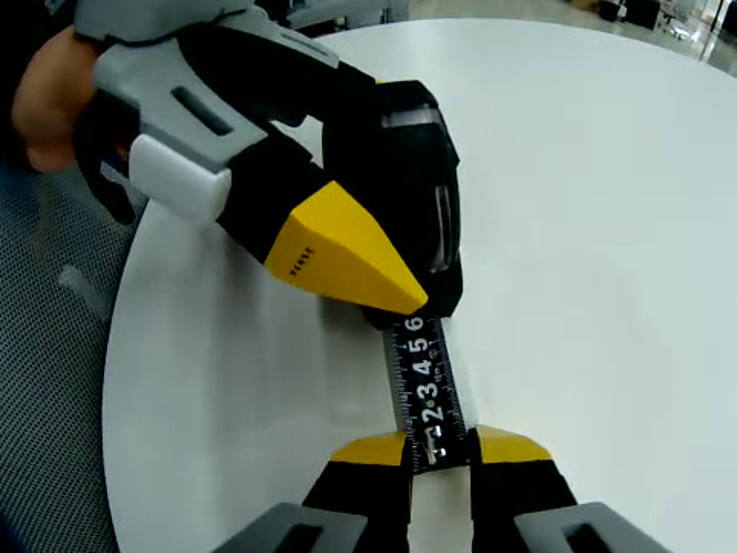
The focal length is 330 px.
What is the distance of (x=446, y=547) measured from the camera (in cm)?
9.7

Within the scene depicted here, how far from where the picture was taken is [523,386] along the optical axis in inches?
4.88

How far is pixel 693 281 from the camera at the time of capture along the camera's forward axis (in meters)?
0.123

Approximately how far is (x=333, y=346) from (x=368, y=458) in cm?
7.2

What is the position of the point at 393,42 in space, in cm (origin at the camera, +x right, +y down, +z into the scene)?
(1.5, -28.3, 31.9)

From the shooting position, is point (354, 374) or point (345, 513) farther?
point (354, 374)

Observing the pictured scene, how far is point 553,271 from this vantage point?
14.7 centimetres

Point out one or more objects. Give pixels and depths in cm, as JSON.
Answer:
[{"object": "case", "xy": [409, 192], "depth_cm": 9.7}]

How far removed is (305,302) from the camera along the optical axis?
0.165 m

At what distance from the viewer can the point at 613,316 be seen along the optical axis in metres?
0.128

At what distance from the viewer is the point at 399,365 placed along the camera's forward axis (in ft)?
0.387

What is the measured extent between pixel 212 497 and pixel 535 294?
0.640 feet

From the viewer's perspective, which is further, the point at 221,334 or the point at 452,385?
the point at 221,334

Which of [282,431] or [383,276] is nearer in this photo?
[383,276]

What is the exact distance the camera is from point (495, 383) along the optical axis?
12.8cm

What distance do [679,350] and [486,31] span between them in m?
0.421

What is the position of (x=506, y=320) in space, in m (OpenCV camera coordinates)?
(0.063, 0.021, 0.140)

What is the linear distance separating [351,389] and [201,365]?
8.9cm
